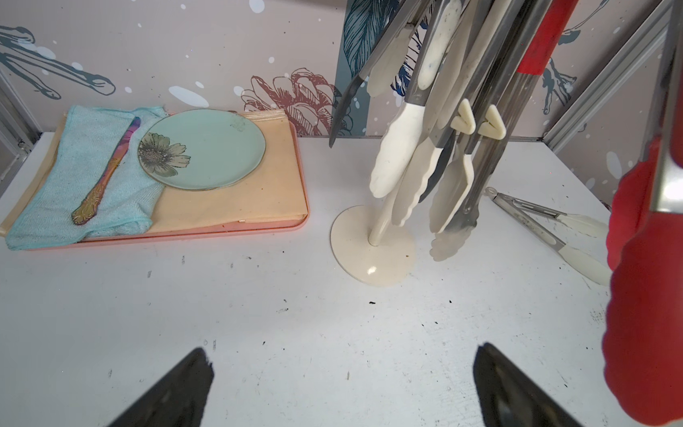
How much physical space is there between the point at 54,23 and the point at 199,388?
560 millimetres

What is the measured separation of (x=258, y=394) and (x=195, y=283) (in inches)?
5.87

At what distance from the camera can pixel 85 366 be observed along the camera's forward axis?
0.279 m

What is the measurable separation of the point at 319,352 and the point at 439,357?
15.7 centimetres

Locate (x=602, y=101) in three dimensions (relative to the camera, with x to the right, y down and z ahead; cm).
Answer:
(64.5, -26.1, 67.1)

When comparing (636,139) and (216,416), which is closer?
(216,416)

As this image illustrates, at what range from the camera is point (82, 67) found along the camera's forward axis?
0.423 meters

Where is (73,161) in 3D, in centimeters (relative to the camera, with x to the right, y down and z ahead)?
(-40.4, -7.4, 40.0)

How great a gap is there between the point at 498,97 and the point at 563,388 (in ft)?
1.269

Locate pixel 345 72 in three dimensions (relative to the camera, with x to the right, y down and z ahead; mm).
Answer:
(7, -270, 546)

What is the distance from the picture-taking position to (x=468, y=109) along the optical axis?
18.5cm

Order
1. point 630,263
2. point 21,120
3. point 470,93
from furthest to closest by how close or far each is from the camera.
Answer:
point 21,120, point 470,93, point 630,263

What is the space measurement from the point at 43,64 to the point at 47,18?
2.84 inches

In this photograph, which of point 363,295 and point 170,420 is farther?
point 363,295

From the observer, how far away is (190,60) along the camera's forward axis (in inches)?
18.02

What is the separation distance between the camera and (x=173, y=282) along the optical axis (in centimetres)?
34.5

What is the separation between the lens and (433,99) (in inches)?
8.12

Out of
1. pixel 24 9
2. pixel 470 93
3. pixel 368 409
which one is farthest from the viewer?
pixel 24 9

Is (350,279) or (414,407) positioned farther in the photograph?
(350,279)

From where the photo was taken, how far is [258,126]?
535mm

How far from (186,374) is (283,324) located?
0.272m

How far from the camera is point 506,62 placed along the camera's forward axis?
0.568 feet

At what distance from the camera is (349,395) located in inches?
12.30
